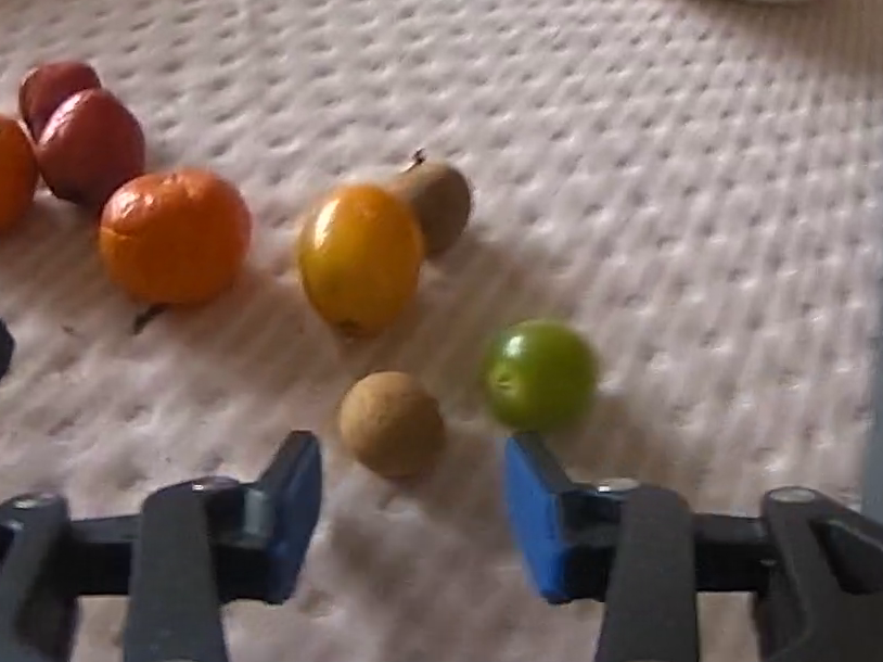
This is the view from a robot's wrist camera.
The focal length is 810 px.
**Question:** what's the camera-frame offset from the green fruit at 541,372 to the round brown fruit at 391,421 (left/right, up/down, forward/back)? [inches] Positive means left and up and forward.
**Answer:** [1.3, -0.4, -0.4]

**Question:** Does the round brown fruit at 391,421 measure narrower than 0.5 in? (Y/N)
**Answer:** N.

